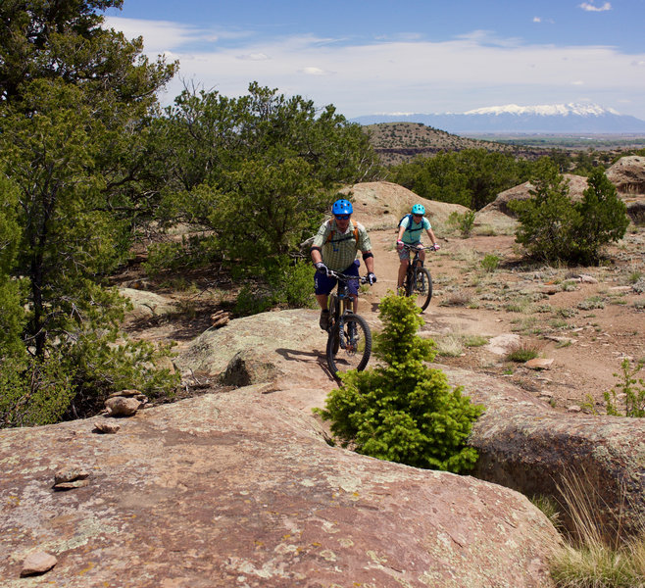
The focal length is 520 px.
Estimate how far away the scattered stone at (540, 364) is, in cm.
725.8
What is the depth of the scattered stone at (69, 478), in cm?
304.3
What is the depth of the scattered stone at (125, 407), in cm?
425.8
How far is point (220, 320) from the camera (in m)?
8.633
